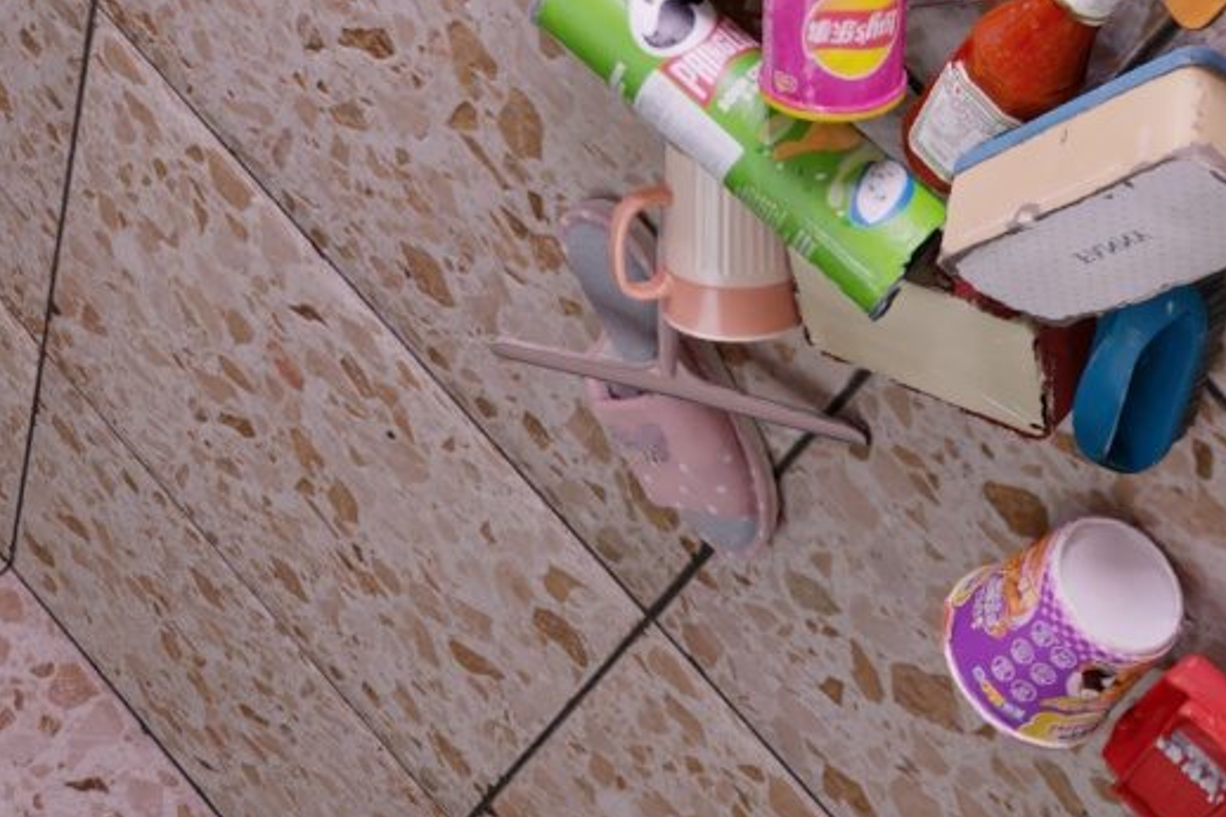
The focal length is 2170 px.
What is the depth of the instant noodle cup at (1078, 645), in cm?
118.5
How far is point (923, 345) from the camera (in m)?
1.11
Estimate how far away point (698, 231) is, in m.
1.16
